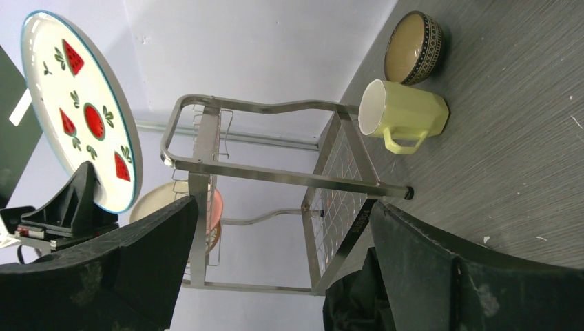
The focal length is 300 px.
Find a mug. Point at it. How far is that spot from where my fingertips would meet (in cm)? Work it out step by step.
Where the fingertips would meet: at (282, 205), depth ≈ 14.9 cm
Mug: at (404, 113), depth ≈ 40.5 cm
Forward = object depth - fingertip depth = 40.5 - 14.9 = 25.6 cm
Right of the fingertips ≈ 16.1 cm
Down from the fingertips ≈ -9.4 cm
Straight-line distance = sqrt(forward^2 + right^2 + down^2) = sqrt(25.6^2 + 16.1^2 + (-9.4)^2) = 31.7 cm
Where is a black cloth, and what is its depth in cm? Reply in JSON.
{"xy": [355, 309], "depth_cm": 52.4}
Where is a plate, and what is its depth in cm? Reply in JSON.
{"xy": [80, 103], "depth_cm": 29.4}
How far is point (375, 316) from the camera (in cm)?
46.9
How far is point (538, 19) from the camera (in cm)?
31.5
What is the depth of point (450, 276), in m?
0.077
